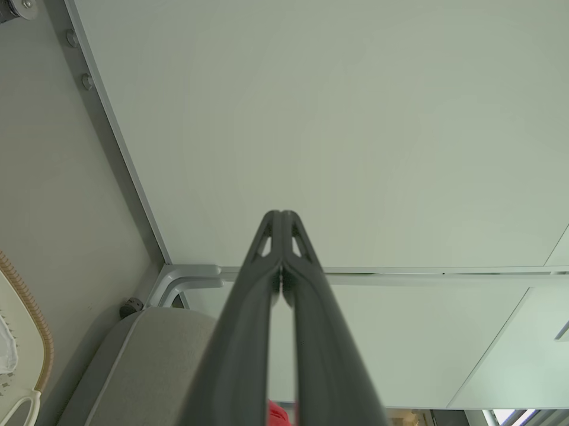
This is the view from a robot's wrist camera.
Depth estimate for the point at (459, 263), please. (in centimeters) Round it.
It's roughly 83 cm from the lens.
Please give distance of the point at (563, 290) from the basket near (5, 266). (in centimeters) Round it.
About 126 cm, straight-line.
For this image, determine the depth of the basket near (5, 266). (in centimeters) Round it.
About 33 cm.
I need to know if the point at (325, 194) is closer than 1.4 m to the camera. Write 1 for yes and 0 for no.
1
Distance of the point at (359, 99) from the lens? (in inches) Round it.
23 in, roughly.
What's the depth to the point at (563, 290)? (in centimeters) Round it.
Maybe 83 cm.
